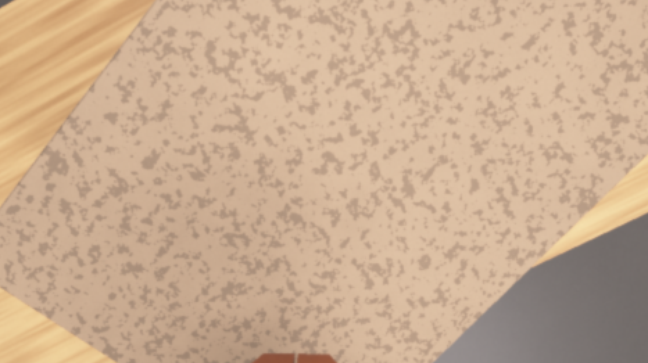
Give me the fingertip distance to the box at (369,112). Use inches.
3.6 inches
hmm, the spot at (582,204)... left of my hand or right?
Right
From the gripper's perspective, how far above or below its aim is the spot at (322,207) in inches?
0.6 inches up
